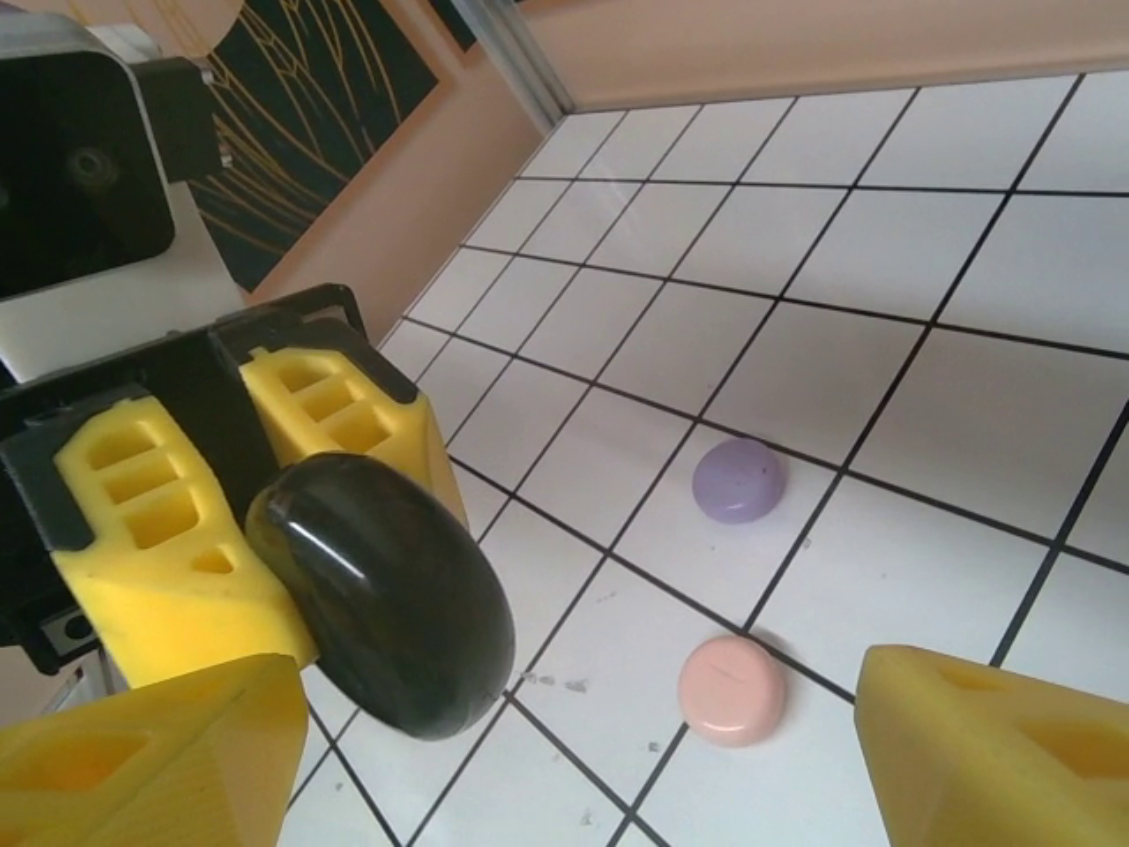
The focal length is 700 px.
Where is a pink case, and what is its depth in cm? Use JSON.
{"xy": [732, 689], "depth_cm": 31.4}
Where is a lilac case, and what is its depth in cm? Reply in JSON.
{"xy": [736, 482], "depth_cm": 37.3}
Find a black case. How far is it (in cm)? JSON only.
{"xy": [381, 592], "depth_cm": 9.2}
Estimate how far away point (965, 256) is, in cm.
39.5
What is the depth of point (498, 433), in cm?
53.8
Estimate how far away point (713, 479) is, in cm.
38.3
